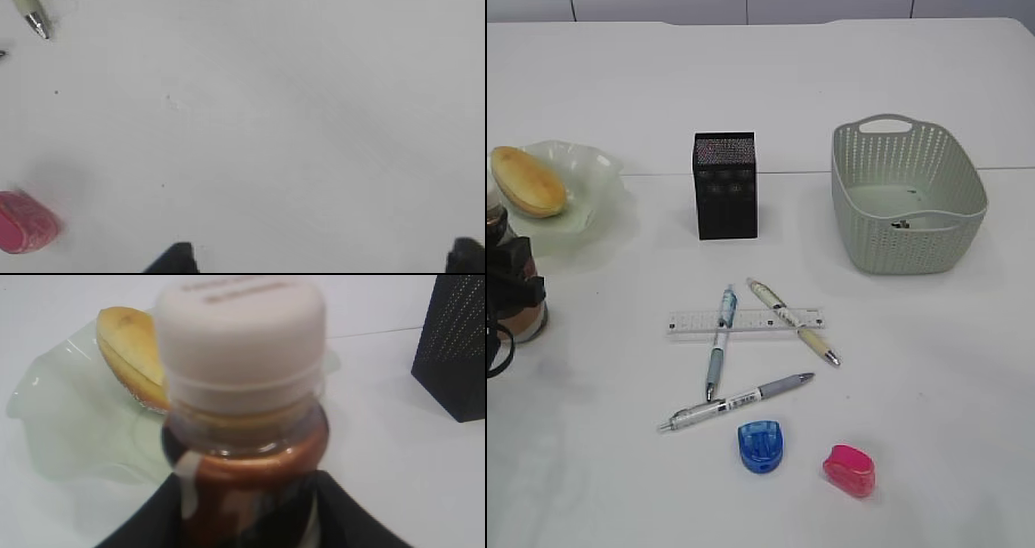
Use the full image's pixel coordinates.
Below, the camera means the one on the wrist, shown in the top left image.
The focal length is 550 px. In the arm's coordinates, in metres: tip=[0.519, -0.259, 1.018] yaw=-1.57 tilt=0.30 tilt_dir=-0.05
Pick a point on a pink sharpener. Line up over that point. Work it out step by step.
Pink sharpener: at (16, 222)
Spot straight below the gripper: (306, 137)
Gap right in the image ≈ -0.163 m
Gap up in the image ≈ -0.043 m
Image right, in the arm's axes = (cos(yaw), sin(yaw)) = (cos(-1.57), sin(-1.57)) = (0.001, -1.000)
Image up, in the arm's axes = (-sin(yaw), cos(yaw)) = (1.000, 0.001)
Move = gap right × image right + gap up × image up = -0.163 × (0.001, -1.000) + (-0.043) × (1.000, 0.001) = (-0.043, 0.163) m
Target = tip + move = (0.519, -0.259) + (-0.043, 0.163) = (0.476, -0.096) m
Length of the move = √((-0.043)² + 0.163²) = 0.169 m
Lined up before the move (within 0.02 m)? 0.169 ≥ 0.02, so no
